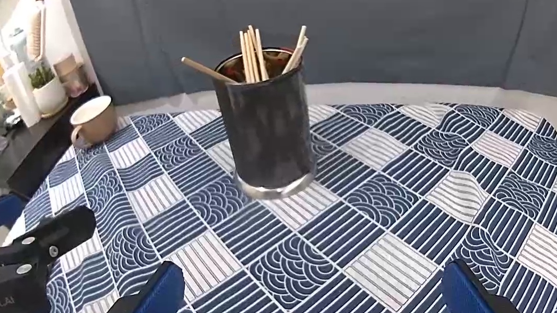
**For someone facing the lens head-on, which arm, left or right, could reach the beige mug without crossing their body?**
right

**Does dragging the beige mug rightward take it away from the middle of the image?**
no

